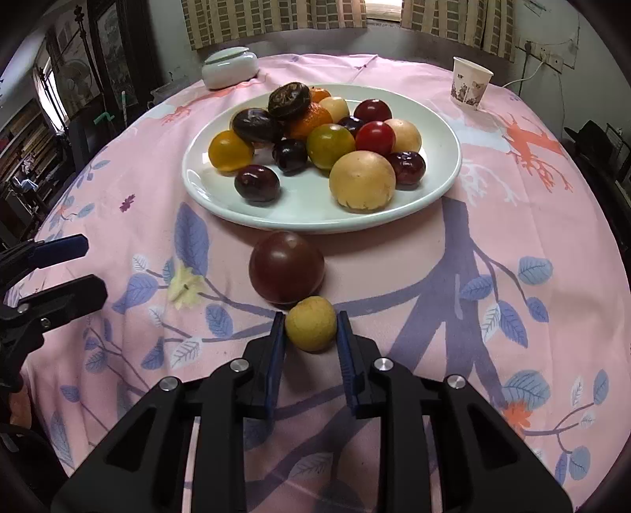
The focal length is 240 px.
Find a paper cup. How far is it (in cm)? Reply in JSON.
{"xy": [469, 89], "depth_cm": 25.5}
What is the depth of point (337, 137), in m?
0.166
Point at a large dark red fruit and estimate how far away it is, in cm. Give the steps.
Position in the image: (287, 266)
Opposite edges: (253, 248), (317, 292)
Size in the image = sqrt((317 - 253)**2 + (292 - 248)**2) = 78 px
Real size ~ 4.1 cm
Distance from the camera = focal length * real size / size in the image = 240 * 4.1 / 78 = 12.6 cm
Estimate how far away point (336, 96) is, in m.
0.260
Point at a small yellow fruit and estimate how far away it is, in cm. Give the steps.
Position in the image: (310, 330)
Opposite edges: (284, 325), (336, 323)
Size in the image = sqrt((336 - 284)**2 + (325 - 323)**2) = 52 px
Real size ~ 2.5 cm
Distance from the camera = focal length * real size / size in the image = 240 * 2.5 / 52 = 11.5 cm
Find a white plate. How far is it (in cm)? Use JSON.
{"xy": [316, 225], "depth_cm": 12.6}
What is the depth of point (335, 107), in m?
0.206
